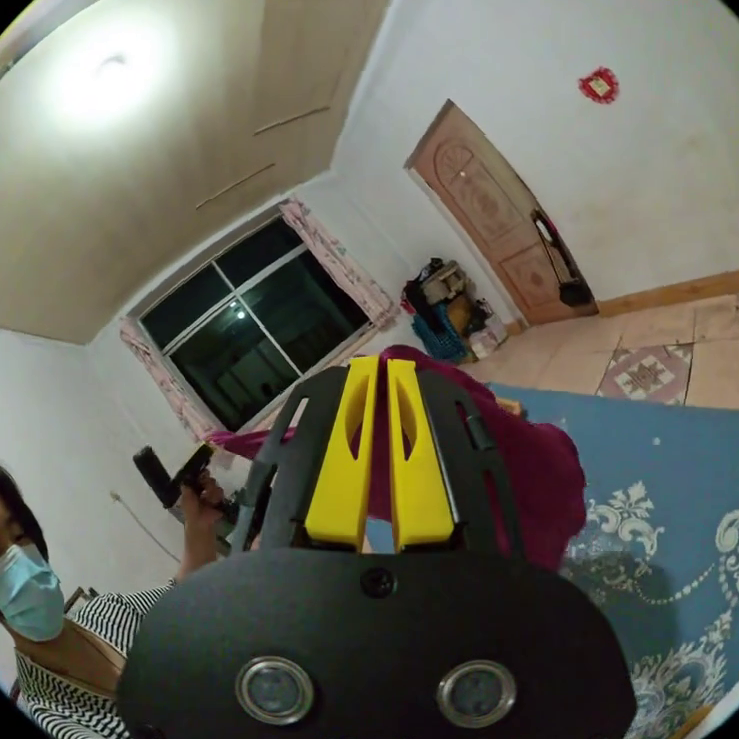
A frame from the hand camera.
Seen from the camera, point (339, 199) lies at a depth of 476 cm.
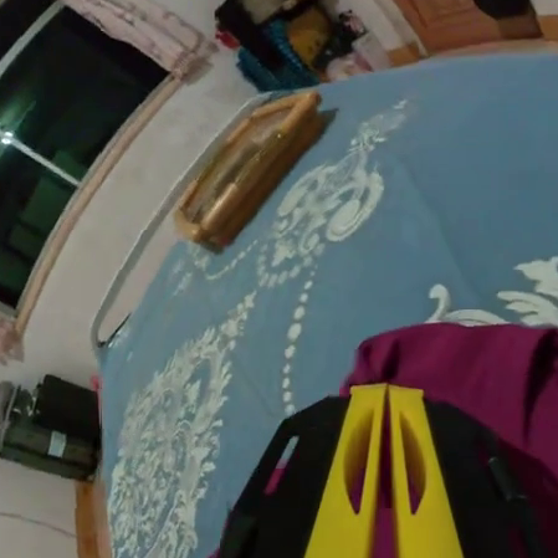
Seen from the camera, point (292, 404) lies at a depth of 46 cm.
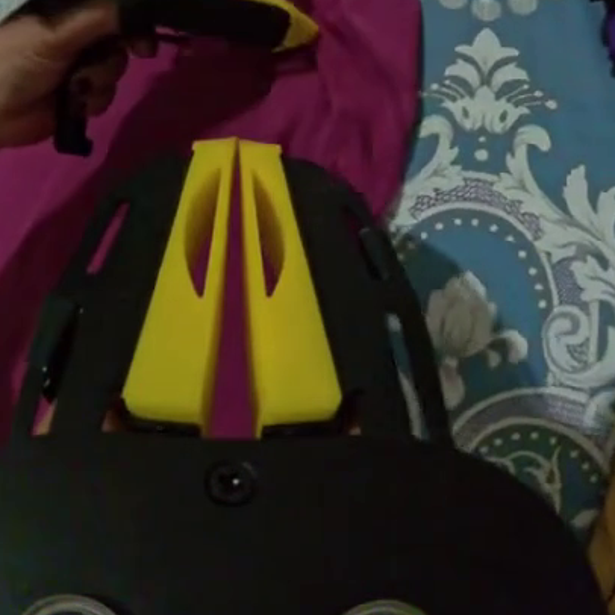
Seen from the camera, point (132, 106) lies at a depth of 43 cm.
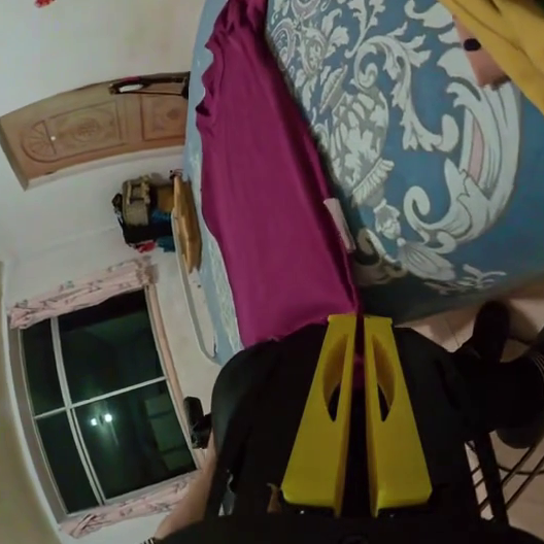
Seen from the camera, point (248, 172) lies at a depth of 62 cm.
